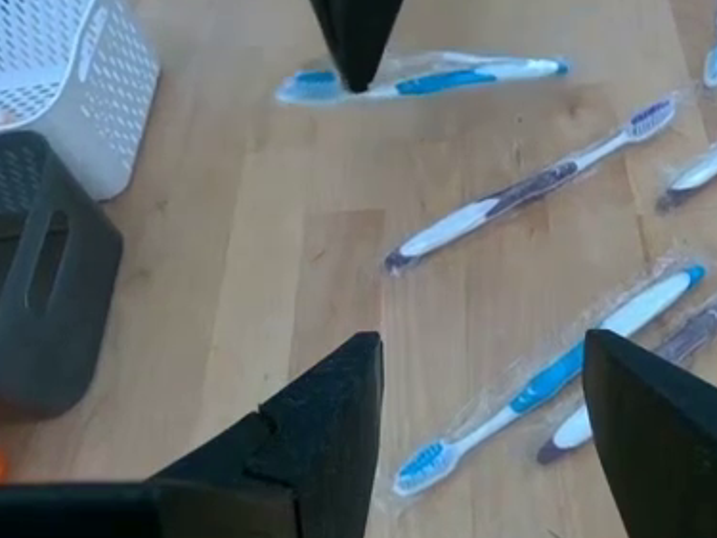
The fingertips would draw level with the blue toothbrush near column 436, row 79 after a forward move of 30.2 centimeters.
Centering the tool tip on the blue toothbrush near column 436, row 79 calls for a sideways translation of 0.2 centimeters left.
In the end effector frame, the vertical misalignment between the approach axis and the blue toothbrush near column 436, row 79 is 1.9 centimeters up.
